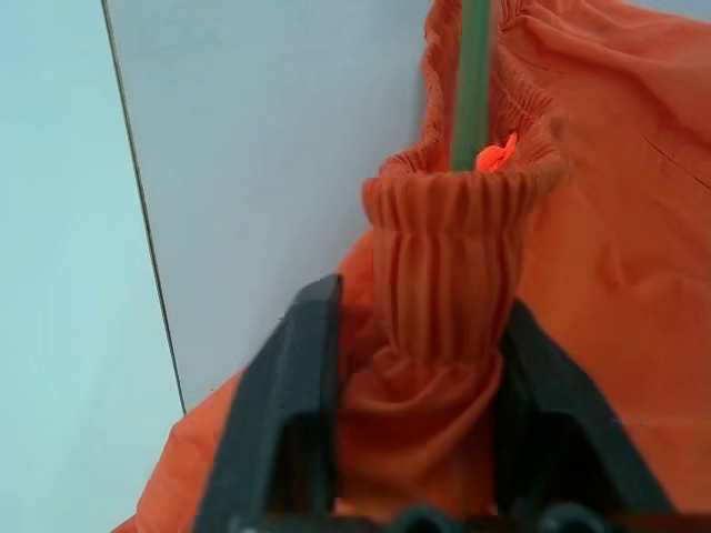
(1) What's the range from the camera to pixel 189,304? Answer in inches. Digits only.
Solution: 11.0
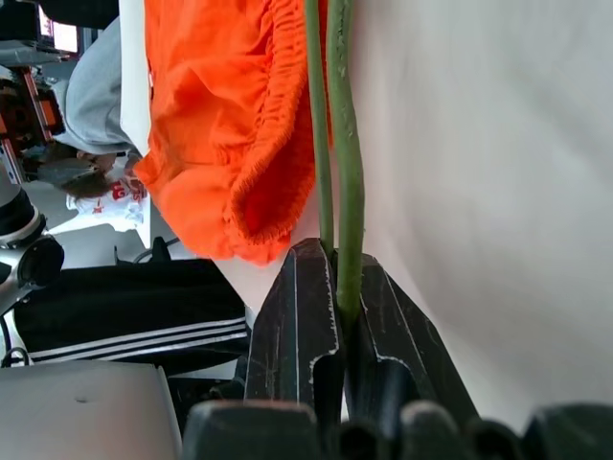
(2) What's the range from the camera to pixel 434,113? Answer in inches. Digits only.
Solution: 4.2
